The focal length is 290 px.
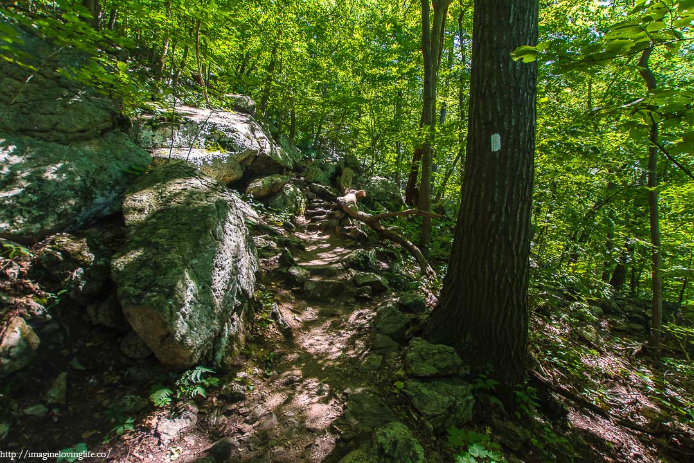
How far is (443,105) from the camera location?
15.3m

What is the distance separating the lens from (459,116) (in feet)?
42.7

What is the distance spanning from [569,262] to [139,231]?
725 cm

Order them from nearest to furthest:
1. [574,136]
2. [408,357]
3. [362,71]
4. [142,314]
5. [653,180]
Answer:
[142,314] → [408,357] → [574,136] → [653,180] → [362,71]

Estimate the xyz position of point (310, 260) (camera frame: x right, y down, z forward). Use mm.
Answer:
(-827, 666, 6531)

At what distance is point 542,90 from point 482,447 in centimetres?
796

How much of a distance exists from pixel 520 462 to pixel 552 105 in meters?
7.88

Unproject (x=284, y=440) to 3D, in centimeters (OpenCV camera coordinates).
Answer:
(-55, 184, 252)

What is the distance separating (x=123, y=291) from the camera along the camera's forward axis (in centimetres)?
264

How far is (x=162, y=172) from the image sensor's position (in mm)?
4195

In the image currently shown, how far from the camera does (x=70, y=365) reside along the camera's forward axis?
99.2 inches

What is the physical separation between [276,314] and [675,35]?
4.59 metres

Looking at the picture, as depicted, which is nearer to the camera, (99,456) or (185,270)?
(99,456)

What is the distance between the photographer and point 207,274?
3232mm

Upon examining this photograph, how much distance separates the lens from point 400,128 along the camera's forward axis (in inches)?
479

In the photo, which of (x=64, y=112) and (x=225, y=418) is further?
(x=64, y=112)

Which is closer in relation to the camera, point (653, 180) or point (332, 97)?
point (653, 180)

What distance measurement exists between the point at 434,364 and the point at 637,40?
126 inches

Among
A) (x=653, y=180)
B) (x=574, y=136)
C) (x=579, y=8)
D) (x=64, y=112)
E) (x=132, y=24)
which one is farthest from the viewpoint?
(x=579, y=8)

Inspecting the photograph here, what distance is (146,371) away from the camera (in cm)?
269

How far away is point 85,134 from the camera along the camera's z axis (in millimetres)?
3988

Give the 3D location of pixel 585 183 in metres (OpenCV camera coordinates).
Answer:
(5.39, -1.08, 6.50)

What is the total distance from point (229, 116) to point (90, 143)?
5.53m
